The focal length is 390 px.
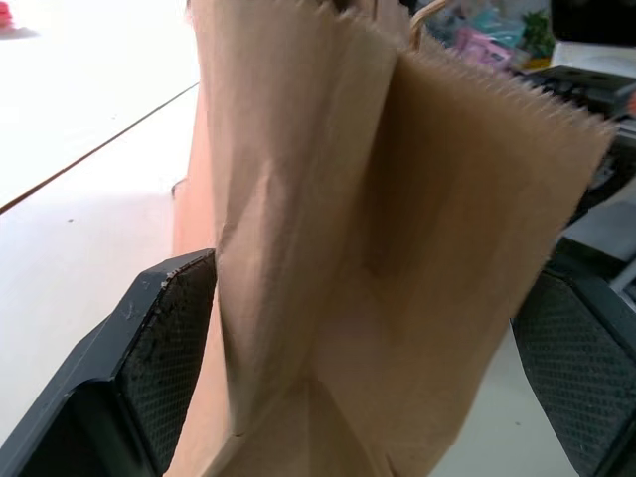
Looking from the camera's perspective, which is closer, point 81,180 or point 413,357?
point 413,357

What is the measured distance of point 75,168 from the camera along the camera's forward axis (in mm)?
244

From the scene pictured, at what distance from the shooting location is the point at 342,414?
0.324 ft

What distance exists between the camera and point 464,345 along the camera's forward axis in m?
0.079

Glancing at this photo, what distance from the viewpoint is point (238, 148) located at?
6.3 centimetres

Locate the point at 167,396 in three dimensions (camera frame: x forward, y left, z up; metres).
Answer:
(0.069, 0.027, -0.028)

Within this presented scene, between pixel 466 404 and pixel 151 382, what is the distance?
6.5 cm

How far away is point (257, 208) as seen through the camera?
0.063 metres

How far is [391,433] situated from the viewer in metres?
0.094

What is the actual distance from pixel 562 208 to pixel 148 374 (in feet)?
0.236

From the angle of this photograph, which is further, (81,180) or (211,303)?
(81,180)

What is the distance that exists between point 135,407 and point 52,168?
0.233 metres

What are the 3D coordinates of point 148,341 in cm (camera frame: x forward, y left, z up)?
(6.3, 2.8, -1.6)

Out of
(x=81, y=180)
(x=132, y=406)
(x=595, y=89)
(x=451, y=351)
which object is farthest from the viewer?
(x=81, y=180)

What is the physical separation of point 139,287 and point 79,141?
25.0cm

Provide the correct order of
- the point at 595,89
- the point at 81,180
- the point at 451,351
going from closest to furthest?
1. the point at 451,351
2. the point at 595,89
3. the point at 81,180

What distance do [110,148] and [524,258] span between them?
0.283 m

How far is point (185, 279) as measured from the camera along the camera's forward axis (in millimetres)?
76

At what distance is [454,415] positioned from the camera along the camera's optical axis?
0.282 feet

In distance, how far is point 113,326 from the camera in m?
0.063

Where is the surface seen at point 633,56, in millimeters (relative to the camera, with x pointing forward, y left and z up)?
(153, -125, 73)

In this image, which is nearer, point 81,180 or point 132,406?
point 132,406
